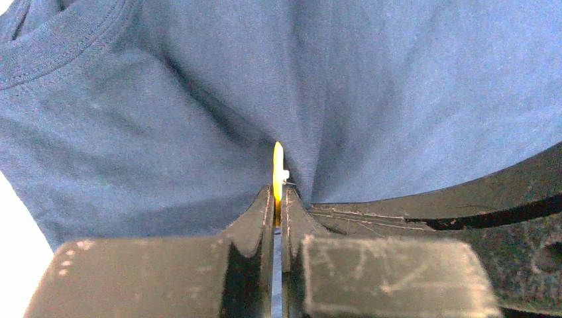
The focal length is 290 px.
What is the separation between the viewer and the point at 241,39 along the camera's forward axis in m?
0.151

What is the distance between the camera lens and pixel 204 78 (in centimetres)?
14.7

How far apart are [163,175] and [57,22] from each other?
0.081 m

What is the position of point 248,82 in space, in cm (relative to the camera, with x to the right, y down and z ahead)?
(-1.7, -4.2, 15.4)

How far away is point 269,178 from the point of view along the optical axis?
6.73 inches

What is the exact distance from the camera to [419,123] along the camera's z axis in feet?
0.655

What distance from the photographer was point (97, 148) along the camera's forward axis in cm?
14.0

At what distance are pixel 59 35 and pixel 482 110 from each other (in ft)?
0.870

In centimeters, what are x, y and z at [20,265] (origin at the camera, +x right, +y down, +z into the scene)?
(-14.1, 5.8, 15.4)

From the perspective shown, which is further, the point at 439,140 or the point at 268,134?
the point at 439,140

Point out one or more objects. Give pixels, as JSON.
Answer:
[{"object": "brooch", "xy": [277, 162]}]

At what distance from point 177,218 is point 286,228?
0.293ft

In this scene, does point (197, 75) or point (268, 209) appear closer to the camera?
point (268, 209)

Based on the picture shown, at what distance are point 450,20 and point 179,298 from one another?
0.232 metres

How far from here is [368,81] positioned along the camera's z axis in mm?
182

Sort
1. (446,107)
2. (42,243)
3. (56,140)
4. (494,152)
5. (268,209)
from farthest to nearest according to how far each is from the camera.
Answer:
(494,152), (446,107), (42,243), (56,140), (268,209)

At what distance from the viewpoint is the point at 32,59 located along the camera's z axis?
12.1 cm

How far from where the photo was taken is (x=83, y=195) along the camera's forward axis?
5.53 inches
